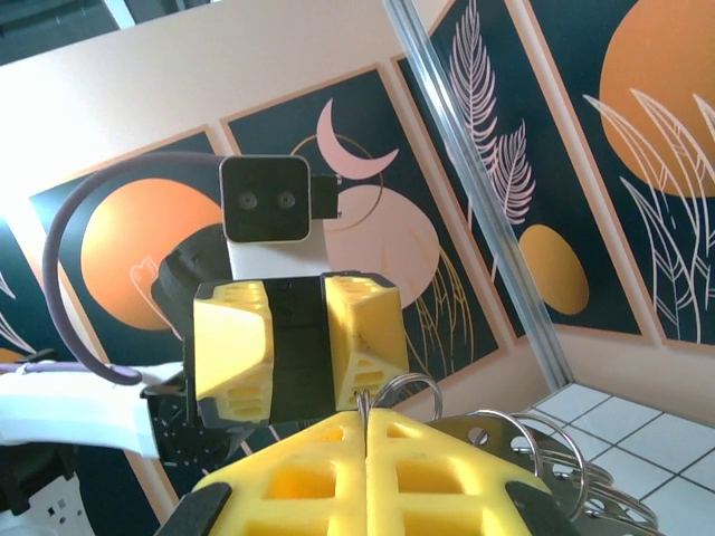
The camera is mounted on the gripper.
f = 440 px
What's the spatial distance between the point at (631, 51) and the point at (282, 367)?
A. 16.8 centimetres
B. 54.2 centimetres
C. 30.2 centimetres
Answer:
B
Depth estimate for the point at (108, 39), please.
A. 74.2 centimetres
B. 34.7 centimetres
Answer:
A
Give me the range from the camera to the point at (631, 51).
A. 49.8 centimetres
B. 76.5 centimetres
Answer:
A
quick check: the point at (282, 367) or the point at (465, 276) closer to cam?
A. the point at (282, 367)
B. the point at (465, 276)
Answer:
A
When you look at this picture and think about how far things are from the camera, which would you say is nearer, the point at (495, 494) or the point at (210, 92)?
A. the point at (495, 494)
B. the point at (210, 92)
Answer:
A
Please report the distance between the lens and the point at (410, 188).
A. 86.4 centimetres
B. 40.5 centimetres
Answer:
A
